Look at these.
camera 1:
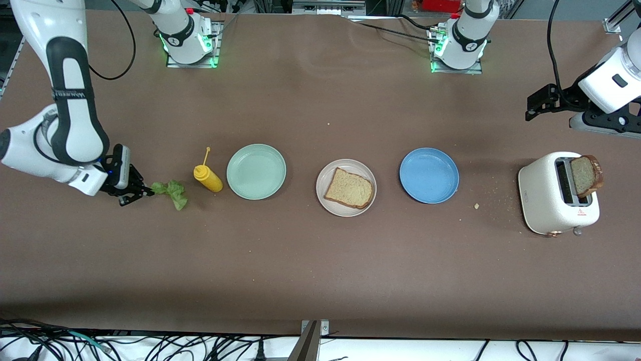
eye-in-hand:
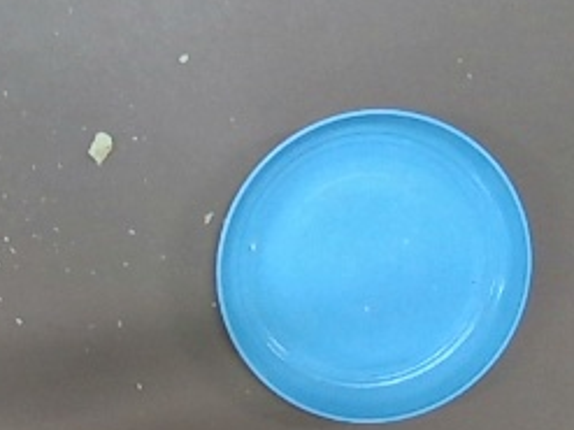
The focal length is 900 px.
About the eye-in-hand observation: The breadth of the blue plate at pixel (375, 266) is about 199 mm.
